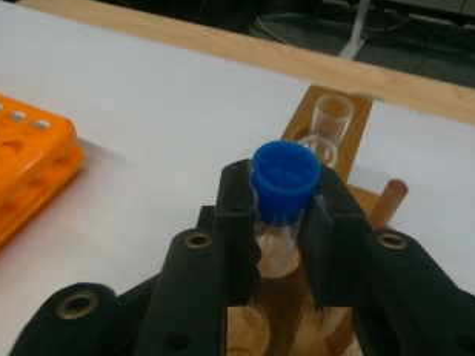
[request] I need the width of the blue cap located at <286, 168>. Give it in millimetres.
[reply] The blue cap located at <286, 168>: about 17 millimetres.
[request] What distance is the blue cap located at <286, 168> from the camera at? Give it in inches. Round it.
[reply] 4 inches, roughly.
